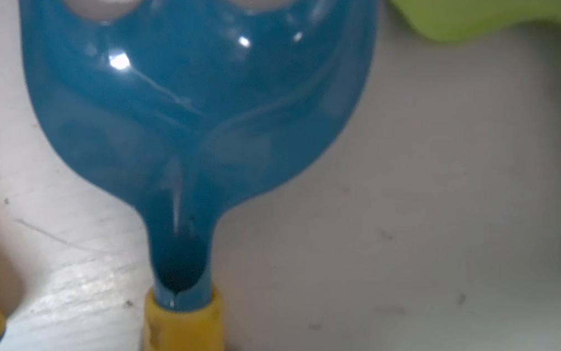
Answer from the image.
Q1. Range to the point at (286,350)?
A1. ~10 cm

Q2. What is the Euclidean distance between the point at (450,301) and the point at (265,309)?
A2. ~4 cm

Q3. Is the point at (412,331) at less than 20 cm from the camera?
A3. Yes

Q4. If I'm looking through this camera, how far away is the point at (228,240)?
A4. ~9 cm

